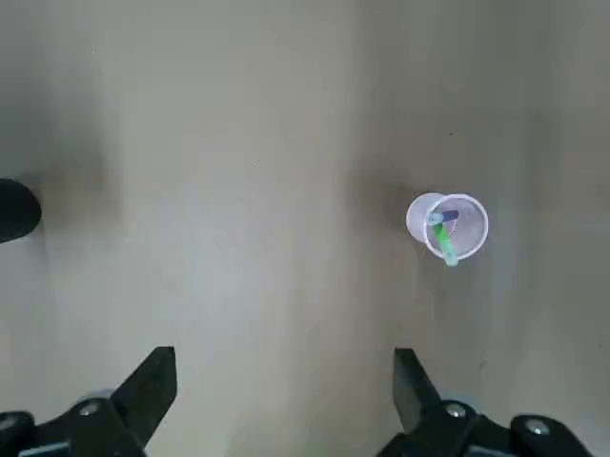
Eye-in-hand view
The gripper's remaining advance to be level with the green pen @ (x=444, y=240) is 364 millimeters.
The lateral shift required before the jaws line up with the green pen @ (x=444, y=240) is 194 millimeters right.
